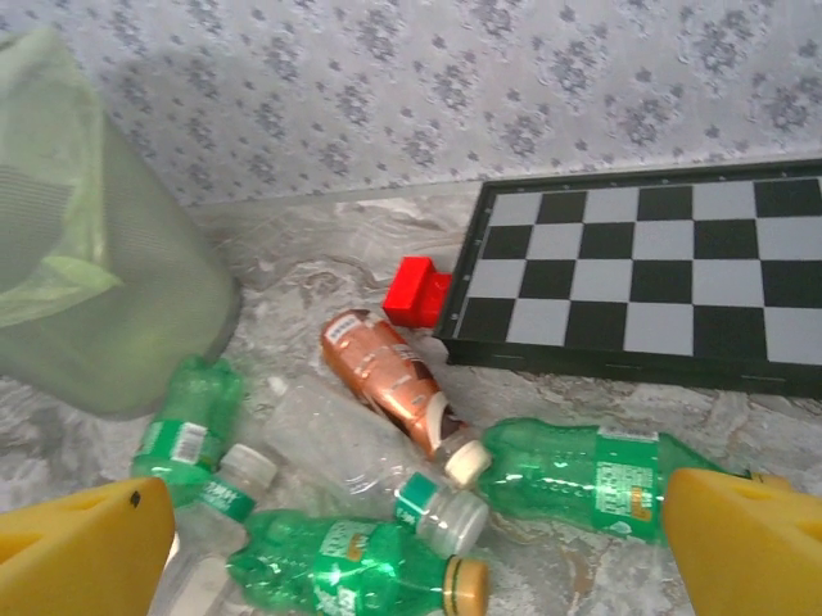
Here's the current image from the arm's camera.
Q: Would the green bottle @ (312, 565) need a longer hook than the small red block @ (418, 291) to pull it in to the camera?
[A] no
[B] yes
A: A
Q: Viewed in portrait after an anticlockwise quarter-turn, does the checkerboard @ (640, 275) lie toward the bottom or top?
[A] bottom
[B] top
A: B
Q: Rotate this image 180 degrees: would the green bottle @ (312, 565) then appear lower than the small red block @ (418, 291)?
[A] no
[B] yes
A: A
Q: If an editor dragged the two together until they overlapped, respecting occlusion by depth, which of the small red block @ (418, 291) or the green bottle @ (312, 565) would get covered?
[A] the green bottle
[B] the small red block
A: B
